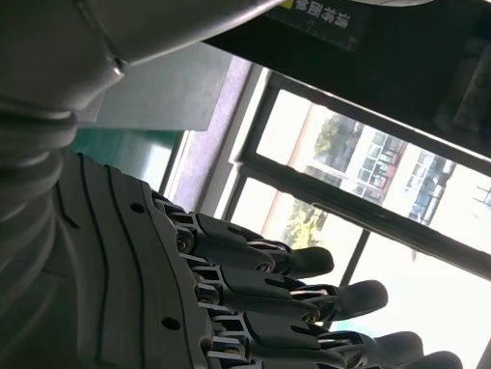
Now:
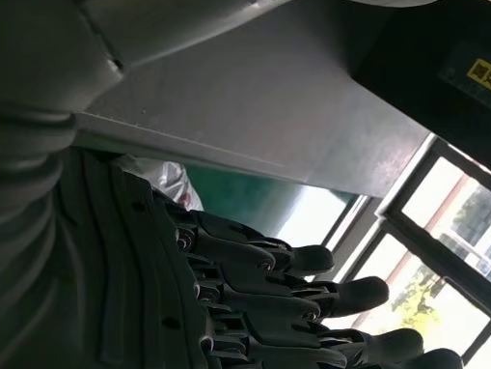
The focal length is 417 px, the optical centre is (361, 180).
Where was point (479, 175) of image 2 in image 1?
[334, 104]
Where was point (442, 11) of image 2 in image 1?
out of view
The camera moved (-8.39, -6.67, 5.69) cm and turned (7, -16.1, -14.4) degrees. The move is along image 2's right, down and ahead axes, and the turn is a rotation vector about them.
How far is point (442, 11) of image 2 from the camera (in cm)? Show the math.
Same point in image 1: out of view, so can't triangulate
Depth ≈ 49.3 cm
